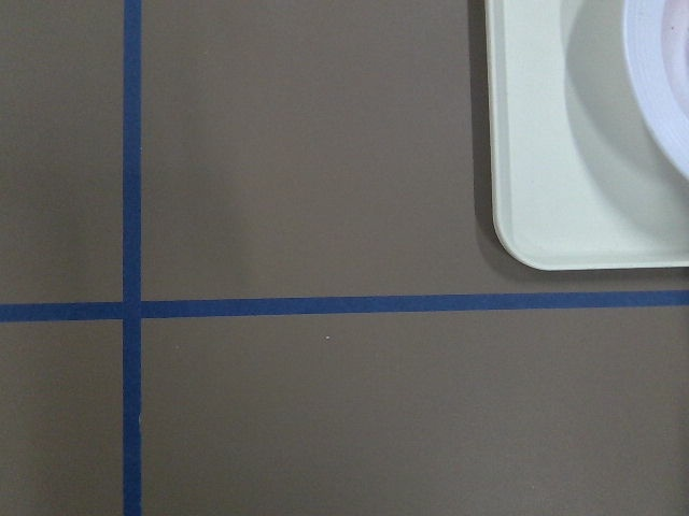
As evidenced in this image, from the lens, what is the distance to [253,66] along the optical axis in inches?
11.86

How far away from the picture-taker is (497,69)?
31.2 centimetres

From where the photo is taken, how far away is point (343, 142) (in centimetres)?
30.5

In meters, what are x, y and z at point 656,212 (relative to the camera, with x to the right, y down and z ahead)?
(0.201, -0.031, 0.322)

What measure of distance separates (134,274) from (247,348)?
0.078m

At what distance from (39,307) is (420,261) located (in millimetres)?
222

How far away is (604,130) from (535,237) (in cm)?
8.4

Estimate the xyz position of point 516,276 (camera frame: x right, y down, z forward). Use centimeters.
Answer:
(10.7, 1.0, 31.3)

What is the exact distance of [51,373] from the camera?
11.08 inches

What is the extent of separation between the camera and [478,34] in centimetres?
31.7

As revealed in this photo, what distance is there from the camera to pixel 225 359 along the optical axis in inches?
11.50

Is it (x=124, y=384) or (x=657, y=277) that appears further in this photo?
(x=657, y=277)

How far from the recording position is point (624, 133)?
32.3 cm

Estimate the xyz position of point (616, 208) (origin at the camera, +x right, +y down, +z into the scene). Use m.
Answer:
(0.173, -0.034, 0.319)

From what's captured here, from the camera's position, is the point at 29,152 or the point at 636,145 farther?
the point at 636,145

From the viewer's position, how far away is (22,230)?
0.283m

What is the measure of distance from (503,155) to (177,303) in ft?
0.710

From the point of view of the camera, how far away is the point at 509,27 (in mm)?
317

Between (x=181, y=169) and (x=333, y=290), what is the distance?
11.4cm

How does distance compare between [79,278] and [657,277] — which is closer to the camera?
[79,278]

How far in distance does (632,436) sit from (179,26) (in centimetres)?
37.7
